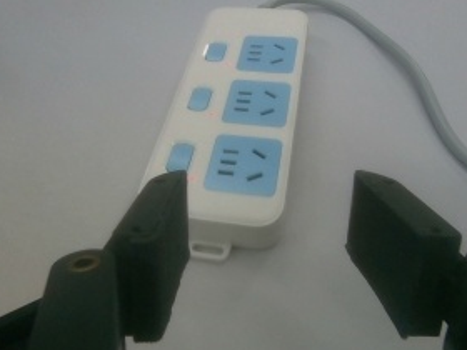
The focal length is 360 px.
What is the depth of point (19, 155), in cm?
23.2
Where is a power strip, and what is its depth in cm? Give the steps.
Location: (224, 142)
Edge pixels: (163, 123), (291, 140)
Apparent size = sqrt((291 - 163)**2 + (140 - 123)**2) = 129 px
Physical size ~ 7.0 cm
Depth = focal length * physical size / apparent size = 360 * 7.0 / 129 = 19.5 cm
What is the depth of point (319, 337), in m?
0.161
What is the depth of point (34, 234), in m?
0.200
